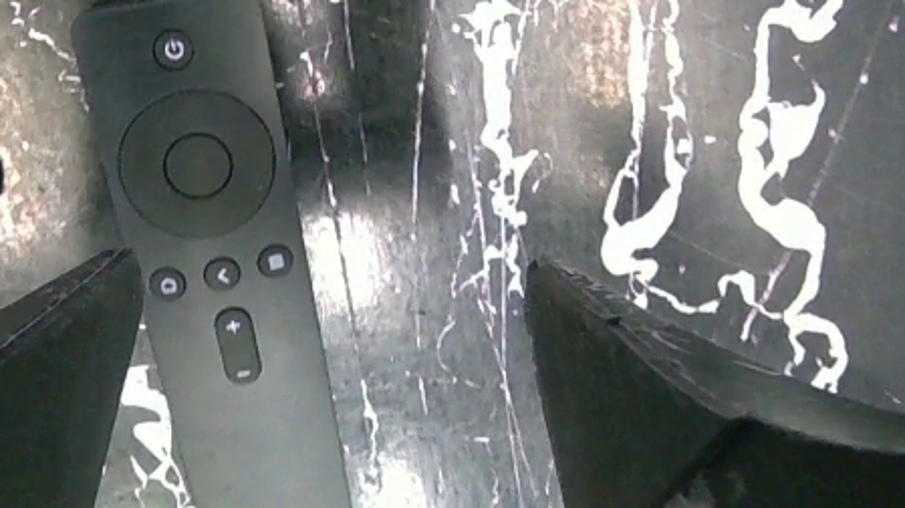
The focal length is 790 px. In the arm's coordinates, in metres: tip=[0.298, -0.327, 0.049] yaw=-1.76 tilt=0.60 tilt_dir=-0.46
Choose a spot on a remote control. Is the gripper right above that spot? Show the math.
Remote control: at (220, 363)
Going straight down, the gripper lands at: (308, 222)
Error right in the image ≈ -0.020 m
Error up in the image ≈ -0.033 m
Image right, in the arm's axes = (cos(yaw), sin(yaw)) = (cos(-1.76), sin(-1.76)) = (-0.188, -0.982)
Image up, in the arm's axes = (-sin(yaw), cos(yaw)) = (0.982, -0.188)
Move = error right × image right + error up × image up = -0.020 × (-0.188, -0.982) + (-0.033) × (0.982, -0.188) = (-0.029, 0.026) m
Target = tip + move = (0.298, -0.327) + (-0.029, 0.026) = (0.269, -0.301) m
Length of the move = √((-0.029)² + 0.026²) = 0.039 m
Lined up (within 0.02 m)? 0.039 ≥ 0.02, so no
